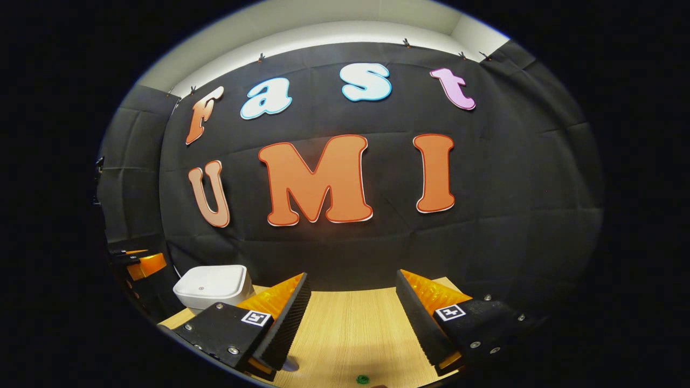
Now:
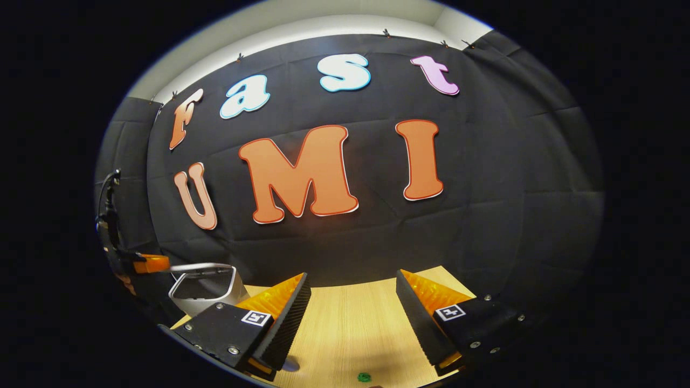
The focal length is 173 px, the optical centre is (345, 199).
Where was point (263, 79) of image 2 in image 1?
[285, 82]
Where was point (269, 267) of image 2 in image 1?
[278, 268]
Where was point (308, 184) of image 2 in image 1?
[325, 190]
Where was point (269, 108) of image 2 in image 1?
[291, 112]
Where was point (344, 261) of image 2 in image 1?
[352, 268]
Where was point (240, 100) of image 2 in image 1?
[262, 102]
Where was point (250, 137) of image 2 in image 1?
[270, 140]
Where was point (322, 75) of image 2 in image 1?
[344, 83]
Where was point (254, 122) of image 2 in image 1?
[275, 125]
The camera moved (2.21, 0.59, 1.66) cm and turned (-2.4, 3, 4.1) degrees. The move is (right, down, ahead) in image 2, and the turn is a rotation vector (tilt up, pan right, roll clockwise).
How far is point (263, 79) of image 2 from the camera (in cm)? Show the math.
Same point in image 1: (285, 82)
Lens distortion: too large to triangulate
Estimated depth ≈ 50.4 cm
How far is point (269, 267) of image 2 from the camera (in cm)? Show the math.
Same point in image 1: (278, 268)
Lens distortion: too large to triangulate
Estimated depth ≈ 62.9 cm
